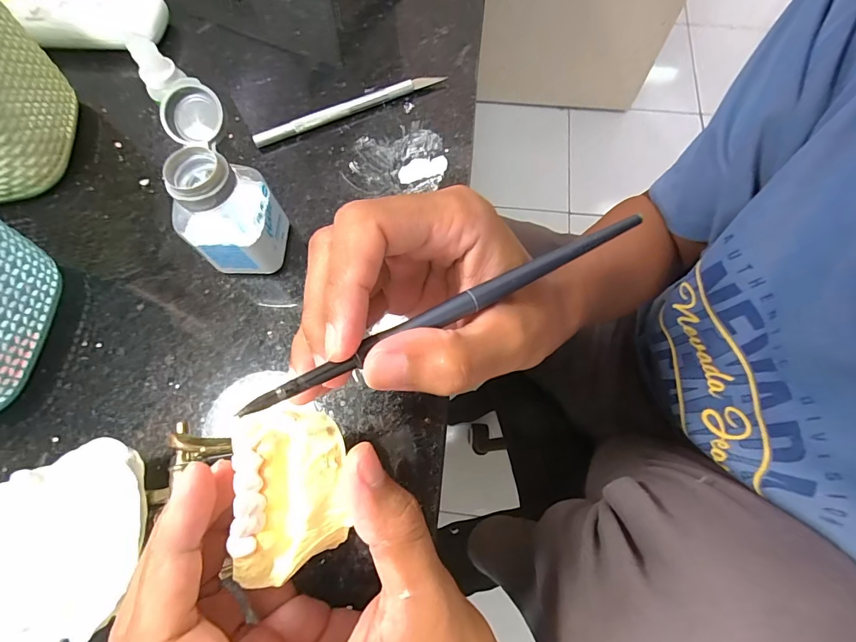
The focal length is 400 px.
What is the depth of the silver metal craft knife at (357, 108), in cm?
27.9
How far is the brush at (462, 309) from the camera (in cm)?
14.4
